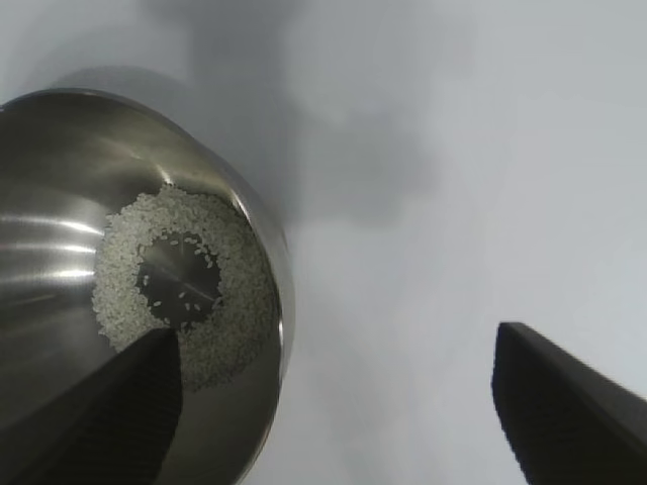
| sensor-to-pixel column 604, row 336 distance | 11 inches |
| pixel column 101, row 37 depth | 14 inches |
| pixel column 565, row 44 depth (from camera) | 11 inches |
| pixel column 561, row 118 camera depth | 11 inches |
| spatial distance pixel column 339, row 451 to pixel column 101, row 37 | 12 inches |
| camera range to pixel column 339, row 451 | 12 inches |
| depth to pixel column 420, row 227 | 12 inches |
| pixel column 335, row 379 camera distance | 12 inches |
